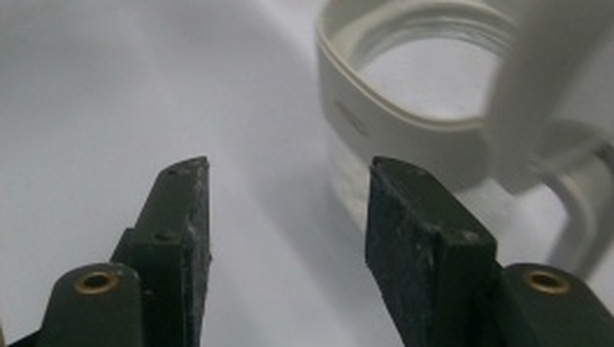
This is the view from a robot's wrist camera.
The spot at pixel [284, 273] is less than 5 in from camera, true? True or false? False
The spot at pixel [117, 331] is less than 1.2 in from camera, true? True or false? False
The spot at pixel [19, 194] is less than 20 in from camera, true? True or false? True
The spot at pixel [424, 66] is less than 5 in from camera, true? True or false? False
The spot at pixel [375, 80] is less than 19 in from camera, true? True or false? True
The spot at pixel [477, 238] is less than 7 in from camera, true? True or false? True
